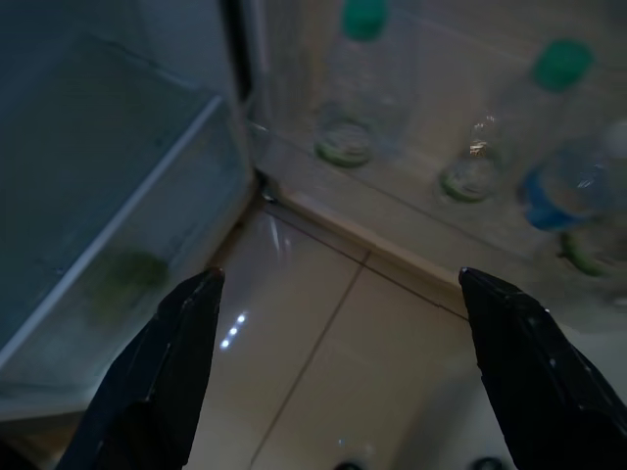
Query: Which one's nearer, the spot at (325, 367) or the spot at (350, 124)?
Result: spot at (350, 124)
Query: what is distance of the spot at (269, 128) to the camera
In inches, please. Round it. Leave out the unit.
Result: 17
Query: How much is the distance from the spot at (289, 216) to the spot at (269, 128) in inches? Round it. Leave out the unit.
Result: 15
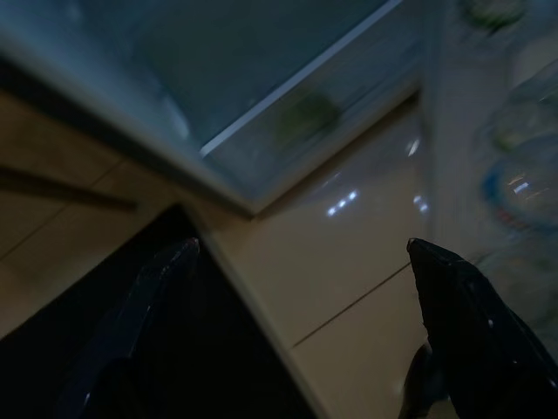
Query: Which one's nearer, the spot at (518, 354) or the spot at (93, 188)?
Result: spot at (518, 354)
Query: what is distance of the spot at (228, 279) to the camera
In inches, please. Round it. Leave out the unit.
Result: 27
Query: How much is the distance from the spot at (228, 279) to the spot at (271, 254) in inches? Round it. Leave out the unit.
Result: 4
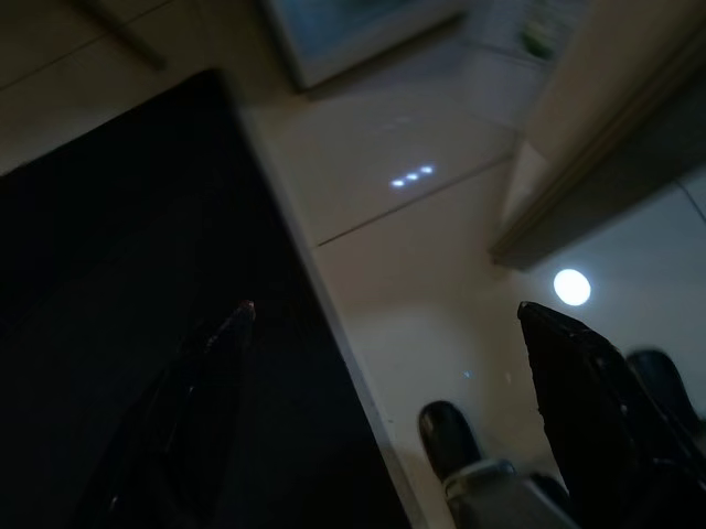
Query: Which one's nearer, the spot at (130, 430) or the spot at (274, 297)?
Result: spot at (130, 430)
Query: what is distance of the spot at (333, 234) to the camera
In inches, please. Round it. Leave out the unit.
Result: 28
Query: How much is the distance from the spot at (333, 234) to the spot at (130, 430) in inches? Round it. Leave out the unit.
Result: 25
